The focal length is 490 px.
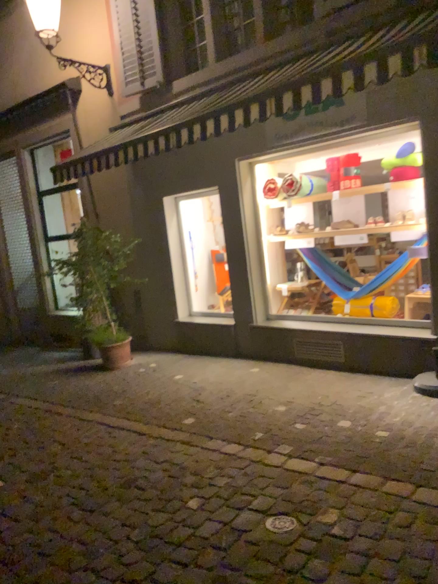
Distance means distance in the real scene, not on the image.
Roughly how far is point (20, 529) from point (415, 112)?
14.6ft

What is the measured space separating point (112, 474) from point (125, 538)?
33.4 inches

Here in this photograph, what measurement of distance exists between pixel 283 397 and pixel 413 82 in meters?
3.03

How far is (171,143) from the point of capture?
4.80 m

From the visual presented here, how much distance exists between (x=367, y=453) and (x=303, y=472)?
471mm

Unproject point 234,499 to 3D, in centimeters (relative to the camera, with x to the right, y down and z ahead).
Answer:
(10, 130, 298)

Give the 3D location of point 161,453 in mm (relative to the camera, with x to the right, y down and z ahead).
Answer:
(-431, 1296, 3764)

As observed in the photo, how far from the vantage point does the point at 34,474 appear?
146 inches

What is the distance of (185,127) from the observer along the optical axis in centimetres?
460

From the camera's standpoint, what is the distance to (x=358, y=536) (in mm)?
2502

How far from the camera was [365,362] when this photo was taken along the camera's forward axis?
497 cm

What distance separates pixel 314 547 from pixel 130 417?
8.40 ft

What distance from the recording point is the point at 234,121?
13.6 ft

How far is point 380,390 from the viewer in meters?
4.36

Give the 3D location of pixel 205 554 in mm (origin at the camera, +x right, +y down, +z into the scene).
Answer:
(-64, 1371, 2496)

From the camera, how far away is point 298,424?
155 inches

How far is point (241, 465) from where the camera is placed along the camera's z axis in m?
3.41
